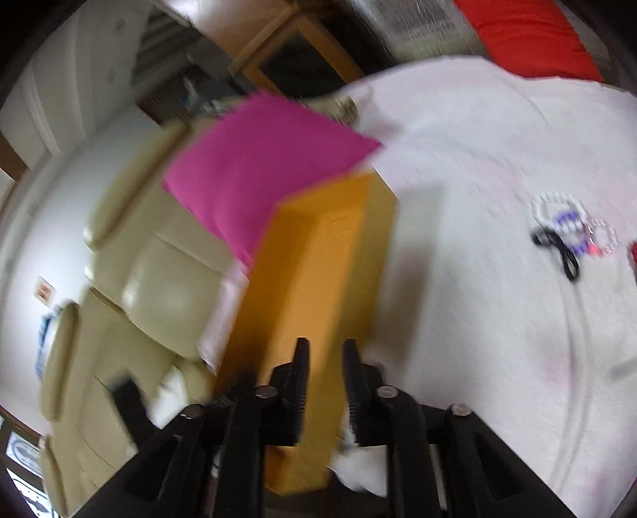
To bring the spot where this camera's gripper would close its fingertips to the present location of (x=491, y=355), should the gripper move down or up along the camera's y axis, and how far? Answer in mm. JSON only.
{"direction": "down", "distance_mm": 23}

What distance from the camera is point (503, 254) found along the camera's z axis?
0.184 m

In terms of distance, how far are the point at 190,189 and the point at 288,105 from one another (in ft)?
0.964

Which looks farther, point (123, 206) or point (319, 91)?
point (319, 91)

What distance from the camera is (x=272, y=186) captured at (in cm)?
43.3

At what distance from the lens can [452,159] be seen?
285 mm

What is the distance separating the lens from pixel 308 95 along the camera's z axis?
818 mm

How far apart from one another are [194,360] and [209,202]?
40.6cm

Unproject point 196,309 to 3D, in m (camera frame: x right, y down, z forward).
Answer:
(-0.300, 0.068, 0.524)

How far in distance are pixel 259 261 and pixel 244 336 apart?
0.121 meters

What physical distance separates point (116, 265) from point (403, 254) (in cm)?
75.2

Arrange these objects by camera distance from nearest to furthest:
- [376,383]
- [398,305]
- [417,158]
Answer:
[376,383] → [398,305] → [417,158]

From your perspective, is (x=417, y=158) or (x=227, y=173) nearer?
(x=417, y=158)

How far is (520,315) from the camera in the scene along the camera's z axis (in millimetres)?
151

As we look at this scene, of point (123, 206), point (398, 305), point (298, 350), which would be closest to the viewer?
point (298, 350)

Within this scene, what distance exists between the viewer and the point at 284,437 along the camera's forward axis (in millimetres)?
65

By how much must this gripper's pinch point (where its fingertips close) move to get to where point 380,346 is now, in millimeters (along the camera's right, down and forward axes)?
(56, 28, 99)

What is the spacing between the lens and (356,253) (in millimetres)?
236

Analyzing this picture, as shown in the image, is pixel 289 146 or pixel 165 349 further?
pixel 165 349

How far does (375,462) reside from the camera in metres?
0.184

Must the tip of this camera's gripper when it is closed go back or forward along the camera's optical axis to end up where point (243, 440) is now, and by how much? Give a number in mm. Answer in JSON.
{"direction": "back", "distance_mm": 76}

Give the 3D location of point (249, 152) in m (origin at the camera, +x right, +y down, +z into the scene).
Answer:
(-0.147, -0.259, 0.430)

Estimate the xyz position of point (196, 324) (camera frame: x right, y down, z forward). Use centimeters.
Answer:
(-30.2, 10.5, 52.8)

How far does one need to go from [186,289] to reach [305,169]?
15.00 inches

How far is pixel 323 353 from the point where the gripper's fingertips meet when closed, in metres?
0.085

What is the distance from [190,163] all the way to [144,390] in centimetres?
64.3

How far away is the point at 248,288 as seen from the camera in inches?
14.46
